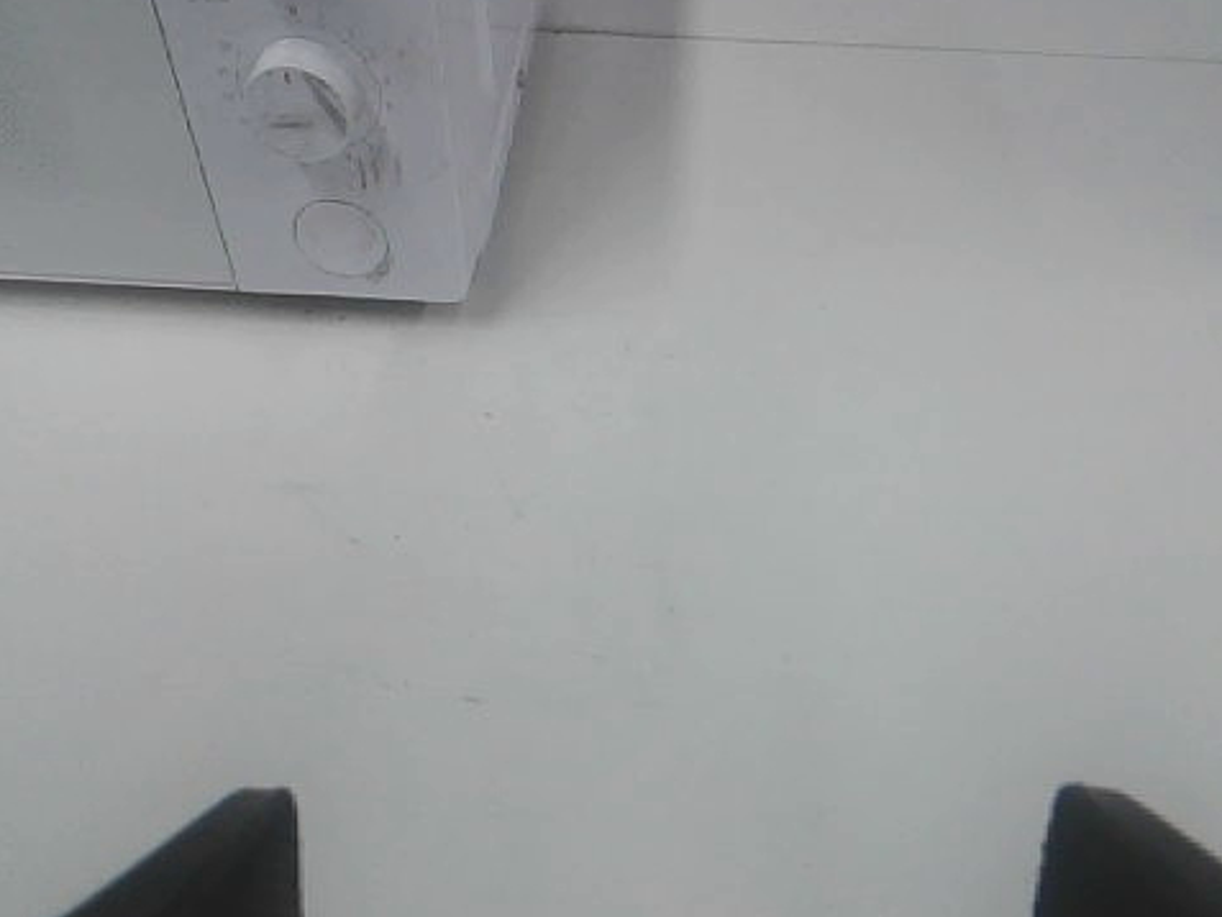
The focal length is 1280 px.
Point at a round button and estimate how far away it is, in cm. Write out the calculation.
Position in the image: (342, 236)
Edge pixels: (295, 238), (388, 238)
Size in the image = 388 - 295 = 93 px
Real size ~ 3.6 cm
Distance = focal length * real size / size in the image = 1280 * 3.6 / 93 = 49.5 cm
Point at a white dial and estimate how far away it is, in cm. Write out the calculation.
Position in the image: (311, 96)
Edge pixels: (284, 151), (338, 43)
Size in the image = sqrt((338 - 284)**2 + (151 - 43)**2) = 121 px
Real size ~ 4.0 cm
Distance = focal length * real size / size in the image = 1280 * 4.0 / 121 = 42.3 cm
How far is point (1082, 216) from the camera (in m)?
0.597
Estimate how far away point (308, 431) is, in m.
0.494
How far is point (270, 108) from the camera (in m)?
0.434
